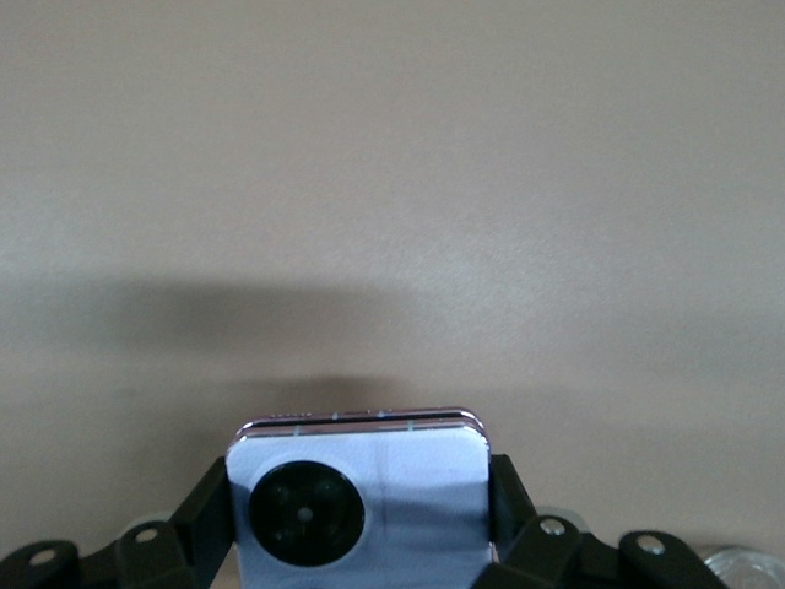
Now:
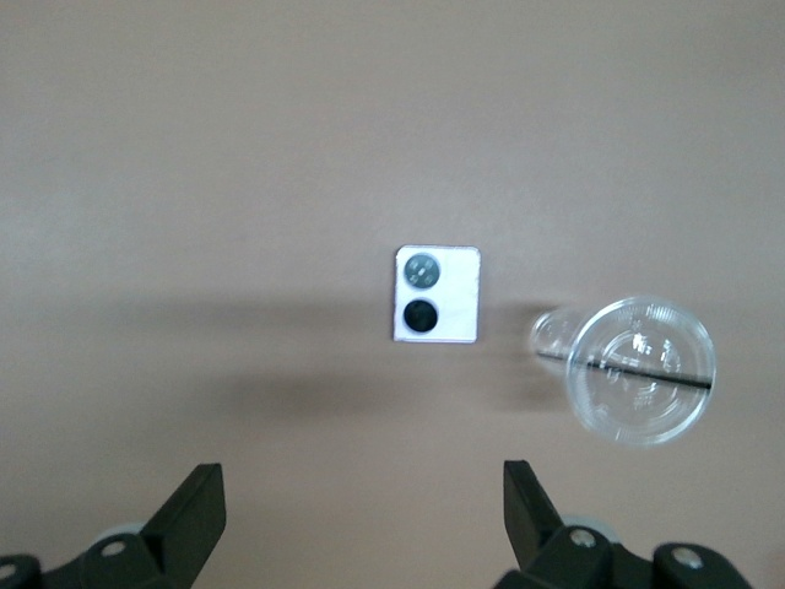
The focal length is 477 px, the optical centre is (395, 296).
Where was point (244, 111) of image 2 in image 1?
[141, 149]
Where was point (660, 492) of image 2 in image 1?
out of view
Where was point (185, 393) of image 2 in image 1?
out of view
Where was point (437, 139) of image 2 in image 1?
[513, 226]
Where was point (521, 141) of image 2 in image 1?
[668, 240]
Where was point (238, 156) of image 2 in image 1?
[122, 237]
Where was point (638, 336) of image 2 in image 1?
out of view
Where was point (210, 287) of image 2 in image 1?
[43, 496]
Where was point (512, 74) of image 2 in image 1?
[655, 115]
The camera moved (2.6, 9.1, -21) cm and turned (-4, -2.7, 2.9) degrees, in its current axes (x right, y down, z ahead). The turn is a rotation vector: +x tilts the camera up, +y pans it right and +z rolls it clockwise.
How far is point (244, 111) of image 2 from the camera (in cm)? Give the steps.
Match in image 1: (141, 149)
Lens distortion: small
Corrected for the turn = (141, 149) rotated by (4, 2.7, -2.9) degrees = (156, 128)
Parallax in x = 156 - 244 = -88 px
Pixels from centre = 156 - 395 = -239 px
Depth = (focal length * move right - pixels from centre * move ahead) / parallax = (477 * 2.6 - (-239) * (-21)) / (-88) = (1240.2 - 5019) / (-88) = -3778.8 / (-88) = 42.9 cm
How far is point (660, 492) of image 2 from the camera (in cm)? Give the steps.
Match in image 1: out of view, so can't triangulate
Estimated depth ~ 45.3 cm
